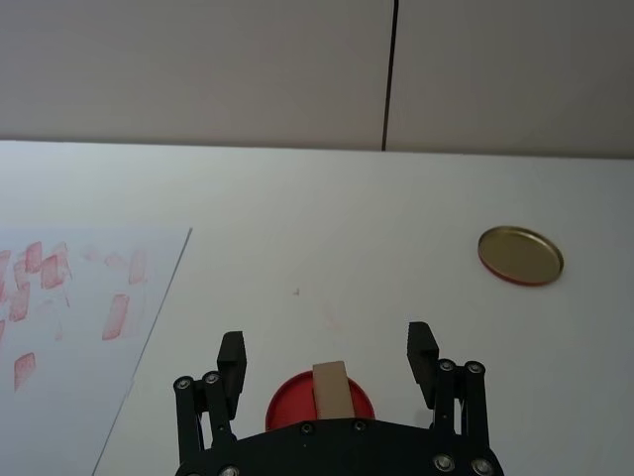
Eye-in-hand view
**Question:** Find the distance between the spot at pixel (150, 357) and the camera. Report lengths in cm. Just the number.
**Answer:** 27.7

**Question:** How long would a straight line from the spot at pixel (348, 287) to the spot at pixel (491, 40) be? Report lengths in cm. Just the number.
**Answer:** 27.2

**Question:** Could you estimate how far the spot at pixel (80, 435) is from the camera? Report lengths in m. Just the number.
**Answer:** 0.239

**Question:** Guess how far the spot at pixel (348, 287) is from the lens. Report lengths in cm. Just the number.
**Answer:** 31.8

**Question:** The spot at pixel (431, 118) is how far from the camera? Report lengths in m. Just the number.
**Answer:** 0.427

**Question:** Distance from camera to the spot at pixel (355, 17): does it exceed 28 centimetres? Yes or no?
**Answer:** Yes

